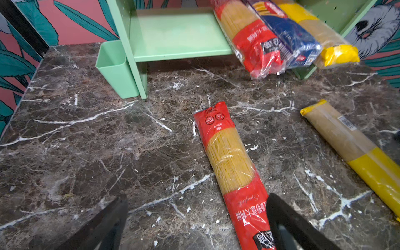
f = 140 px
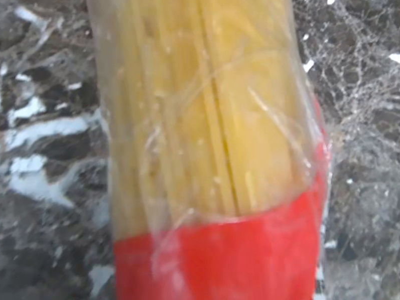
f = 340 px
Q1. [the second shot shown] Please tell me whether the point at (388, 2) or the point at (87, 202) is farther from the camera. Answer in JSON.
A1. {"estimate": "point at (388, 2)"}

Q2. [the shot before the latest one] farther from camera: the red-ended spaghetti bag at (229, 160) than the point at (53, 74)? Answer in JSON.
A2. {"estimate": false}

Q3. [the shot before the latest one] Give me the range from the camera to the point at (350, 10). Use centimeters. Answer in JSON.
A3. {"estimate_cm": 31.9}

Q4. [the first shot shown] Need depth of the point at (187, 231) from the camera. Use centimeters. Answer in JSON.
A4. {"estimate_cm": 24.3}

